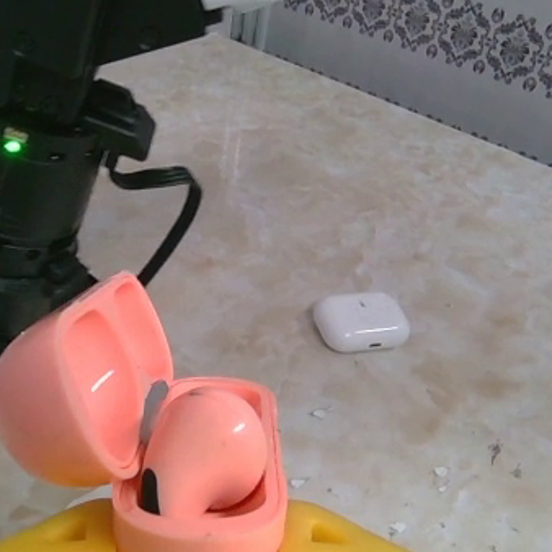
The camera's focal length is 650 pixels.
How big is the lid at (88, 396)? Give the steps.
True size ≈ 2.8 cm
Edge pixels: (7, 448), (167, 347)
Apparent size = √((167 − 7)² + (448 − 347)²) = 189 px
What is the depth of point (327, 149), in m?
0.635
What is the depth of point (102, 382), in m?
0.080
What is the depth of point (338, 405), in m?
0.384
